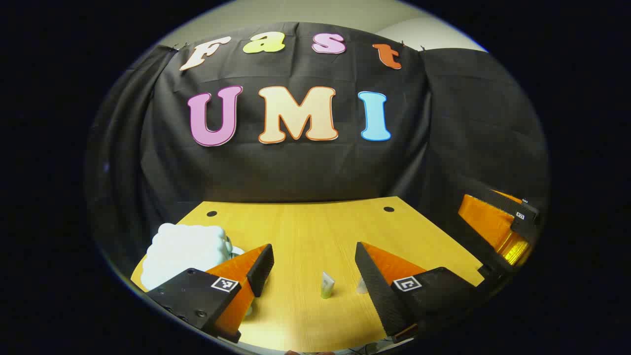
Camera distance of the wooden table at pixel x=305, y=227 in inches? 20.8 in.
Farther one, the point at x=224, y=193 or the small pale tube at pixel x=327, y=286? The point at x=224, y=193.
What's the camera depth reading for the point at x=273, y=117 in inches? 22.3 in.
